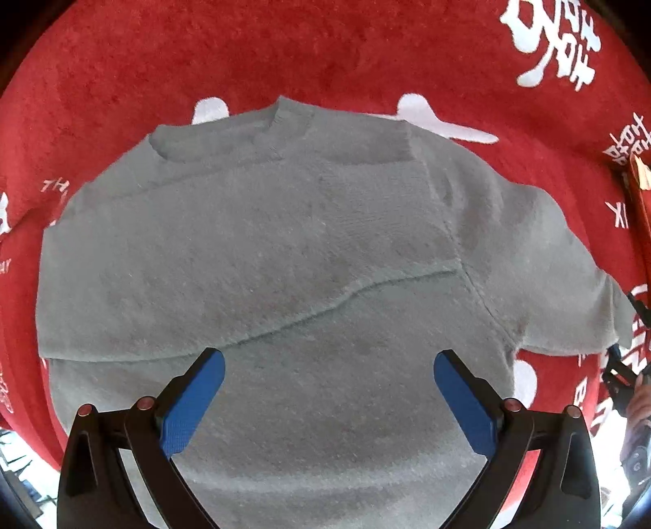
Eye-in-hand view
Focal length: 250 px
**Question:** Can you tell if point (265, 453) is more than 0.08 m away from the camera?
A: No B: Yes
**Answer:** B

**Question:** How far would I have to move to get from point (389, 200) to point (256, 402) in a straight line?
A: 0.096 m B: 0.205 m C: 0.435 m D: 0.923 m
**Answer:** B

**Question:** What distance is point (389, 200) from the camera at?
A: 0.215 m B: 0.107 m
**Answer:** A

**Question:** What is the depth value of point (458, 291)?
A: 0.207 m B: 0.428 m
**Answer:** A

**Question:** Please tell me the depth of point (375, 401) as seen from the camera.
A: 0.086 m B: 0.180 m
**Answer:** B

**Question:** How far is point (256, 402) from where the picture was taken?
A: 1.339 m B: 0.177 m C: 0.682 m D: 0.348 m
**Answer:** B

